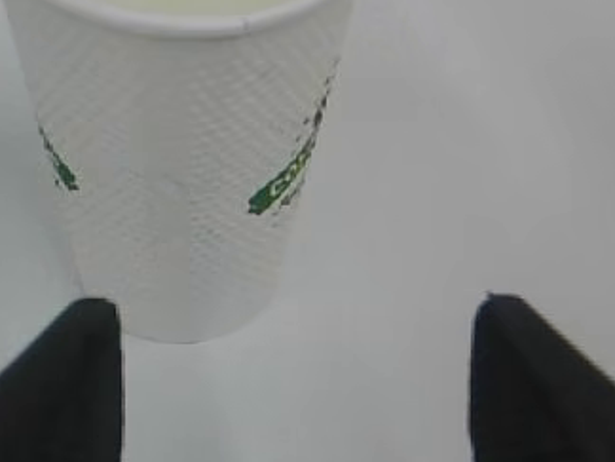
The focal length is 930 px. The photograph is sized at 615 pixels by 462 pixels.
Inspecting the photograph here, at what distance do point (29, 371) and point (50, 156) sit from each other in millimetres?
123

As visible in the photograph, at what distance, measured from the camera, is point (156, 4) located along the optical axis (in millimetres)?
241

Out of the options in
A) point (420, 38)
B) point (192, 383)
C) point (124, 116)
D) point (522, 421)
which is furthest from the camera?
point (420, 38)

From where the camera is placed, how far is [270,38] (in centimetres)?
16.5

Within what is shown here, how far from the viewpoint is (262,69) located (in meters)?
0.17

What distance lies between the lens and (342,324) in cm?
26.1

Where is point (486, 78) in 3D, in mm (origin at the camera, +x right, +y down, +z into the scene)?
(66, -56, 340)

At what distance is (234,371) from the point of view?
0.25m

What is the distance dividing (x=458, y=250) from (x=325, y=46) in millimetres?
115

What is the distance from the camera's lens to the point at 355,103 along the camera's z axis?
324mm

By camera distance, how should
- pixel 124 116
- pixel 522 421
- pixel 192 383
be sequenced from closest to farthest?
pixel 522 421 < pixel 124 116 < pixel 192 383

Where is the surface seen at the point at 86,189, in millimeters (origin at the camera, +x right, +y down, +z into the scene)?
(-49, -9, 206)

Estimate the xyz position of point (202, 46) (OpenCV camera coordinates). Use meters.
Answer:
(-0.018, -0.032, 0.160)

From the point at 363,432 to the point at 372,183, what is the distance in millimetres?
87

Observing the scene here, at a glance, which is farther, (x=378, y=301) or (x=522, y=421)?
(x=378, y=301)

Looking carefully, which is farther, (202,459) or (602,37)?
(602,37)

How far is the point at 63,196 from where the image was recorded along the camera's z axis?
22.2cm

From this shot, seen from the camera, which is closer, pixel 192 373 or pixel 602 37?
pixel 192 373

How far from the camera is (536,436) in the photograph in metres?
0.10

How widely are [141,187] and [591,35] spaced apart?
234 millimetres

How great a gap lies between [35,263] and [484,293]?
0.13m

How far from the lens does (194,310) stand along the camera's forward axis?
0.783 feet

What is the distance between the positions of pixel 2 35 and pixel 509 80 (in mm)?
185
